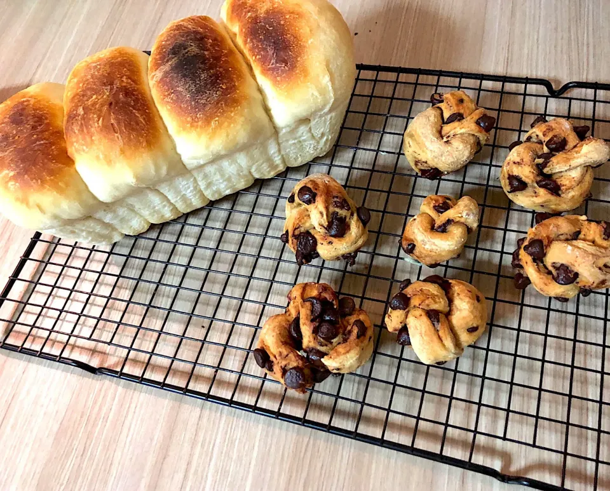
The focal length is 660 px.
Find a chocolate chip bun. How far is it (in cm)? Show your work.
Position in the image: (314, 337)
Endpoints: (257, 363), (366, 314)
Span in pixels = √((366 − 257)² + (363 − 314)²) = 120 px
True span ≈ 6.5 cm
Distance = focal length × true span / span in pixels = 660 × 6.5 / 120 = 35.8 cm
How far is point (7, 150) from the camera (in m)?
0.388
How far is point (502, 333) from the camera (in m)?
0.378
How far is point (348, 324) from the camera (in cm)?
36.1
